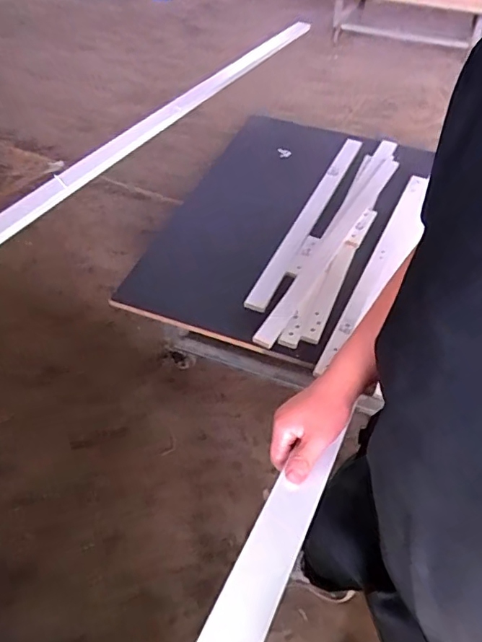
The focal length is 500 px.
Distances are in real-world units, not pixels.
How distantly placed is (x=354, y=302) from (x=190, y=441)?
0.716 m

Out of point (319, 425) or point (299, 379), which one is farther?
point (299, 379)

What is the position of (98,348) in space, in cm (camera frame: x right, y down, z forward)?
(-58.3, 11.4, 203.7)

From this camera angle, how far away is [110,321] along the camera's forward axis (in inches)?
81.14

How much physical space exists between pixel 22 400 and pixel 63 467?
1.199 ft

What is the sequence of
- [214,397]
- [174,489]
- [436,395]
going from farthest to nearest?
[214,397], [174,489], [436,395]

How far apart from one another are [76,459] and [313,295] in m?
0.967

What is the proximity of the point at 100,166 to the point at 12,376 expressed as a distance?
3.388ft

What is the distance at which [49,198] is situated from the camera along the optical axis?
1.054 metres

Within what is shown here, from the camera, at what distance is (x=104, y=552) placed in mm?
1428

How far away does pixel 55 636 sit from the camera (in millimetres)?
1253

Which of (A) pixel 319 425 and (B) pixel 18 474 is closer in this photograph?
(A) pixel 319 425

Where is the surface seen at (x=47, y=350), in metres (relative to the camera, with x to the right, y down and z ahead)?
(-0.750, 0.116, 1.936)

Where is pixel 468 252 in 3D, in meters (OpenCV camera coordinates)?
(0.127, -0.038, 0.277)

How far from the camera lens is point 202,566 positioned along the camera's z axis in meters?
1.409

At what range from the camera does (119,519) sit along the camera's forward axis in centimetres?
149.7

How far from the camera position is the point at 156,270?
1853 mm

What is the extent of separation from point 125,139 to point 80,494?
104.8 centimetres

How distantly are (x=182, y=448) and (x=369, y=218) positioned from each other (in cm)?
101.0

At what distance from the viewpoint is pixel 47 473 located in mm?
1685

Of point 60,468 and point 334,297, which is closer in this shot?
point 334,297

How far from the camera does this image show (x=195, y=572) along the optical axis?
4.590 feet

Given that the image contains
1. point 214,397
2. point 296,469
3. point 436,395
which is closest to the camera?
point 436,395
